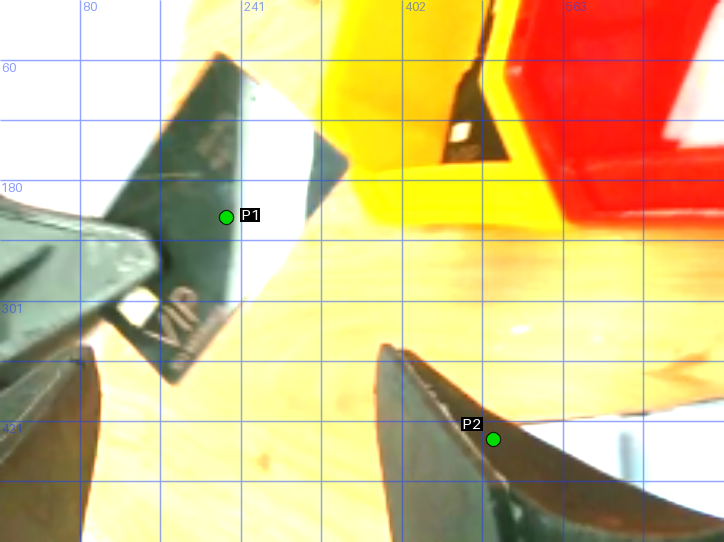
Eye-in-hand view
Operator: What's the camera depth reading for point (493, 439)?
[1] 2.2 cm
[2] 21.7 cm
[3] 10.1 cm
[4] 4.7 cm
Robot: [3]
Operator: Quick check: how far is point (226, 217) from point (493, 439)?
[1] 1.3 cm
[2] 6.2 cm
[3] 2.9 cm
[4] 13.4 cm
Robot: [4]
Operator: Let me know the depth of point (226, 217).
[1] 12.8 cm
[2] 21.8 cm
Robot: [2]
